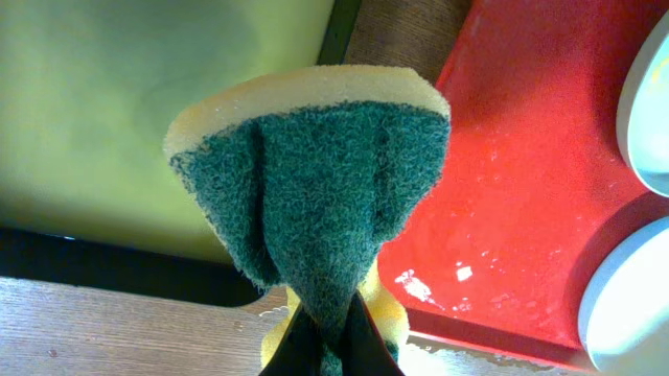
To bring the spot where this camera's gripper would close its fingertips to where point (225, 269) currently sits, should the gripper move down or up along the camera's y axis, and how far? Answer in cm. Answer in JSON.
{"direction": "down", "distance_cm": 2.1}

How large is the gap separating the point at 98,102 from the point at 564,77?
0.302 metres

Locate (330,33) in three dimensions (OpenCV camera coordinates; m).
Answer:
(-0.003, -0.089, 0.194)

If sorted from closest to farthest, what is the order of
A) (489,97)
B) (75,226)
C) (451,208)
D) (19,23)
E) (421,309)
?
(19,23), (75,226), (489,97), (451,208), (421,309)

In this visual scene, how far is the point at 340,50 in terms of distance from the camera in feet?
0.589

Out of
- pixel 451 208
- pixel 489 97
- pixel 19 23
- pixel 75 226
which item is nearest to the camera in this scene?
pixel 19 23

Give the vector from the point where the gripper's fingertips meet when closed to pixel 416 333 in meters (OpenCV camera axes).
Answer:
(0.067, 0.085, 0.180)

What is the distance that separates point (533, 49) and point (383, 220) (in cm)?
22.4

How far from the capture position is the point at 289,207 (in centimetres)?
6.9

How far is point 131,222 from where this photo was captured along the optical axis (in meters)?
0.209

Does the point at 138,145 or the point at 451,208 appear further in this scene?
the point at 451,208

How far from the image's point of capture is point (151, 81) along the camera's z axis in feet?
0.617

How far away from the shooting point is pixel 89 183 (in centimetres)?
19.8

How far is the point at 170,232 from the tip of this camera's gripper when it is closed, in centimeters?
16.0

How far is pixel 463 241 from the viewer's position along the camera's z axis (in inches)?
10.56

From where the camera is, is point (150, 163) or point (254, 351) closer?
point (150, 163)

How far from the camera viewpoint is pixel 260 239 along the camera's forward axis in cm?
7.5

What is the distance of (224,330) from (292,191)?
0.226m

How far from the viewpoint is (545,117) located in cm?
24.8

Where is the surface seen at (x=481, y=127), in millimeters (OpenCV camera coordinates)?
(103, -43, 241)

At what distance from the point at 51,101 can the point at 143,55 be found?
5.5 cm

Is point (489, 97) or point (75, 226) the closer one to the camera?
point (75, 226)

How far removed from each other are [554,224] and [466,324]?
0.371 ft

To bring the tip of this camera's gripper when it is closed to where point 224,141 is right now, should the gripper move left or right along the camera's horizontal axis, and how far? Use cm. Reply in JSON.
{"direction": "left", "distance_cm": 2.0}

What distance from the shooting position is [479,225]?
266mm

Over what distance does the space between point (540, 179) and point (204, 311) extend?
0.901 ft

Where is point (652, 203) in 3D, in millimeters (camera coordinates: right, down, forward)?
(279, 13, 296)
